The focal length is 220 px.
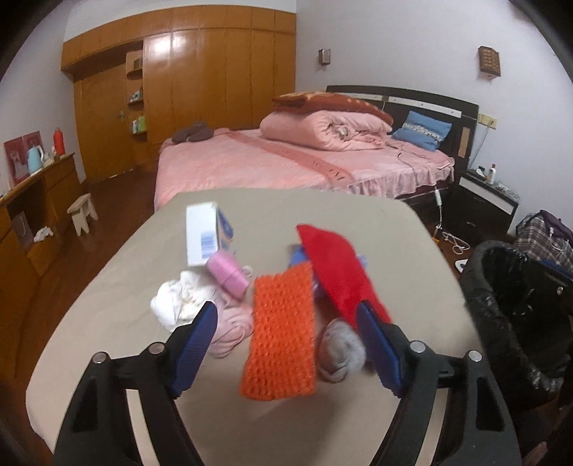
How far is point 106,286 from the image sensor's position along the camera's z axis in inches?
9.34

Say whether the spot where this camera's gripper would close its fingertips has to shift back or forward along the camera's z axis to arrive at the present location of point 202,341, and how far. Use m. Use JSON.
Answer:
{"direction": "back", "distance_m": 0.043}

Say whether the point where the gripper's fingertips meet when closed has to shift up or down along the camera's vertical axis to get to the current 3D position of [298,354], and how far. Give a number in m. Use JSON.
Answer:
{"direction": "down", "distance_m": 0.051}

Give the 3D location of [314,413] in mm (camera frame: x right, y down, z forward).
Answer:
(23, 138, 139)

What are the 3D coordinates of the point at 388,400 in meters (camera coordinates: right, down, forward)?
(0.089, 0.137, 0.141)

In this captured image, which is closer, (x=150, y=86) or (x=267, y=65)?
(x=150, y=86)

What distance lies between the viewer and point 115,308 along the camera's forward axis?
20.9cm

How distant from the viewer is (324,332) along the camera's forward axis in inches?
7.12

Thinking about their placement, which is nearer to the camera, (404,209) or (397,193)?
(404,209)

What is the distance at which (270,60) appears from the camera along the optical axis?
7.979ft

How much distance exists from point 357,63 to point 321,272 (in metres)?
2.733

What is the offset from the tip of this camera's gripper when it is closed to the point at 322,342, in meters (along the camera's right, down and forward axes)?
(0.031, 0.050, 0.045)

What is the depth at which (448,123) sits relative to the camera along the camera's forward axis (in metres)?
1.198

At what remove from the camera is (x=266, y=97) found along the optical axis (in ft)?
9.160

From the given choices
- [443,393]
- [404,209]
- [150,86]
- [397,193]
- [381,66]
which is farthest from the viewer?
[150,86]

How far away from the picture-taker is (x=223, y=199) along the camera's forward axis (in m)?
0.449

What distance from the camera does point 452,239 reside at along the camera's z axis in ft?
4.023

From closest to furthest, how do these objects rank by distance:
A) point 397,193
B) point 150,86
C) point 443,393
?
point 443,393, point 397,193, point 150,86

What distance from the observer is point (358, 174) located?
2.818ft

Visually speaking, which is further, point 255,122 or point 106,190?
point 255,122

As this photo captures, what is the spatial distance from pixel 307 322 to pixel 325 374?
2.03 inches

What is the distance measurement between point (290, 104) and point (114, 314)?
1.262 meters

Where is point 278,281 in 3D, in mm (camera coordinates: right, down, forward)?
(-8, 38, 222)

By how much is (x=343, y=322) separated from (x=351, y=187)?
75.8 cm

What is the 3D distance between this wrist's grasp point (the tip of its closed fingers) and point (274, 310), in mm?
74

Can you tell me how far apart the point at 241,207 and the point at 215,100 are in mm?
2963

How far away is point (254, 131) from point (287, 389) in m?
2.066
